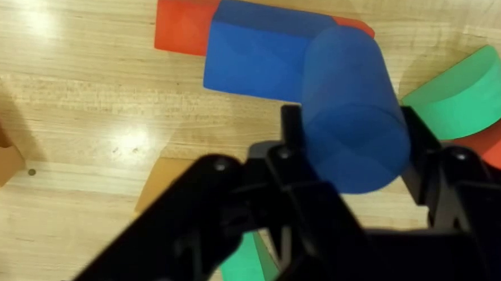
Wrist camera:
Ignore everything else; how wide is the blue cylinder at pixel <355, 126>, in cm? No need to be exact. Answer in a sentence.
The blue cylinder at pixel <355, 126> is roughly 3 centimeters across.
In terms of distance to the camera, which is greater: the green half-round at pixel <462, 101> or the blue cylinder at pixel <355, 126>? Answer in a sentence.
As for the green half-round at pixel <462, 101> and the blue cylinder at pixel <355, 126>, the farther away is the green half-round.
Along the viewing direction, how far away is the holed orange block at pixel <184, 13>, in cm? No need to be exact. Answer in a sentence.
The estimated depth of the holed orange block at pixel <184, 13> from the camera is 27 centimeters.
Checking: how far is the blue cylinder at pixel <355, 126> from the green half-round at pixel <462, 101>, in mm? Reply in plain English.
Straight-line distance, the blue cylinder at pixel <355, 126> to the green half-round at pixel <462, 101>: 193 millimeters.
